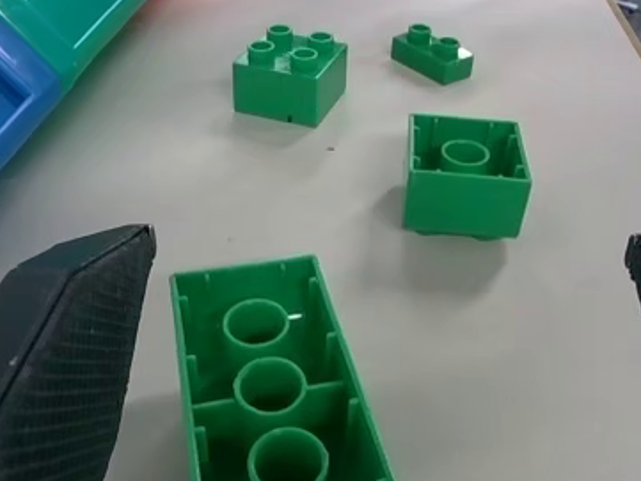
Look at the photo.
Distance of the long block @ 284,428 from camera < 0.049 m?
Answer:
no
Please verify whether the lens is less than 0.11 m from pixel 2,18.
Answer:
no
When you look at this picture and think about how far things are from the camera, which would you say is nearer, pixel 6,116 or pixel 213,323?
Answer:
pixel 213,323
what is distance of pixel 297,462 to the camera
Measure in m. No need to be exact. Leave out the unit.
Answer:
0.11
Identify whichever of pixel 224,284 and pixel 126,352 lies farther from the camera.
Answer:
pixel 224,284
